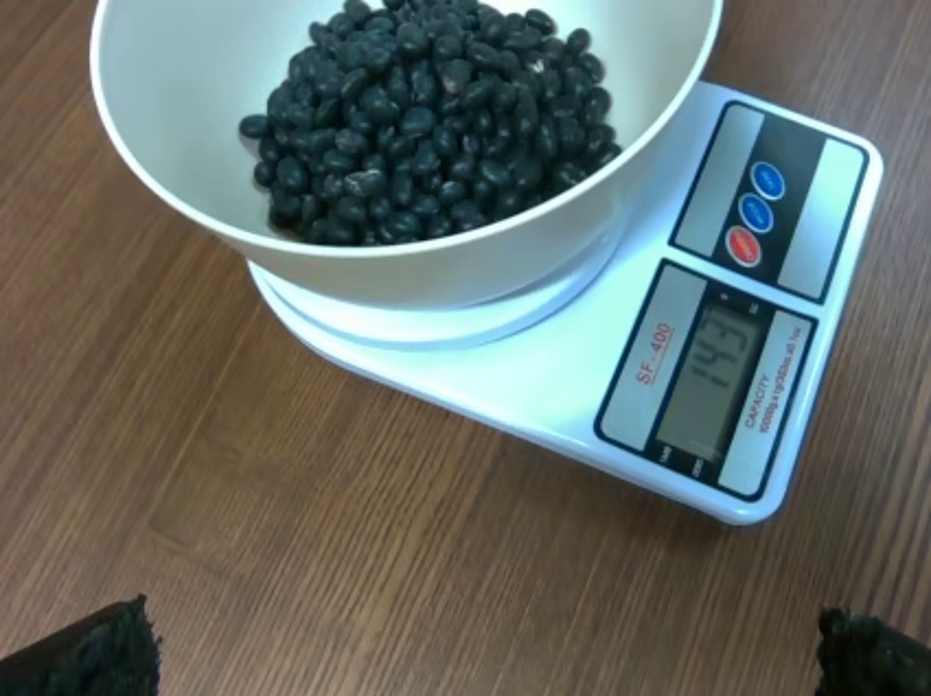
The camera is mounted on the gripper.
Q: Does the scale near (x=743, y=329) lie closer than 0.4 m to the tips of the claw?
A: Yes
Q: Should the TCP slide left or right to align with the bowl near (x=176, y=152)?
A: Left
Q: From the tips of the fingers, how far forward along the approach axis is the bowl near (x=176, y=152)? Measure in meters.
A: 0.143 m
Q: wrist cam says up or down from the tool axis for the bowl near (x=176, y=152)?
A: Up
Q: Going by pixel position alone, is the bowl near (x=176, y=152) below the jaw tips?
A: No
